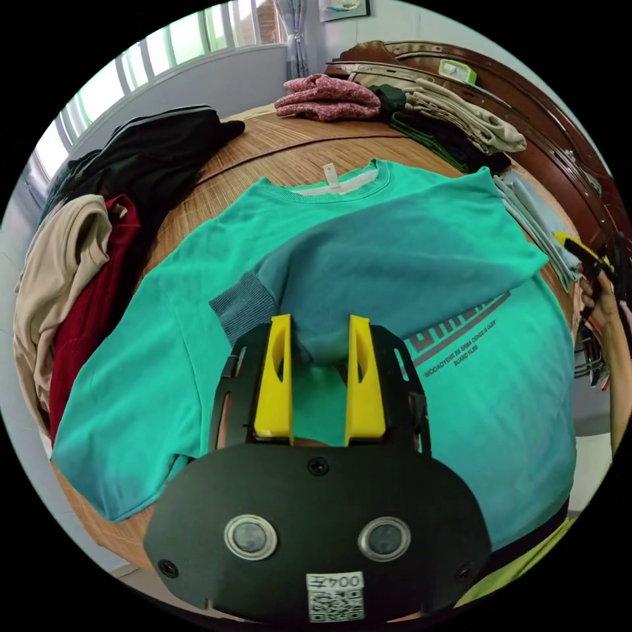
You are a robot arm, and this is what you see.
What's the distance to pixel (449, 382) from the camera position? Tell me briefly. -> The estimated depth of pixel (449, 382) from the camera is 6.0 inches.
Depth reading at pixel (182, 266)? Tell me briefly. -> The depth of pixel (182, 266) is 8.0 inches.
How far does pixel (471, 297) lie from the point of view of this shot? Tell me briefly. -> In this image, the depth of pixel (471, 297) is roughly 6.8 inches.
how far away is pixel (202, 436) from the camera in this shot
Tell me briefly. -> The distance between the lens and pixel (202, 436) is 5.1 inches.
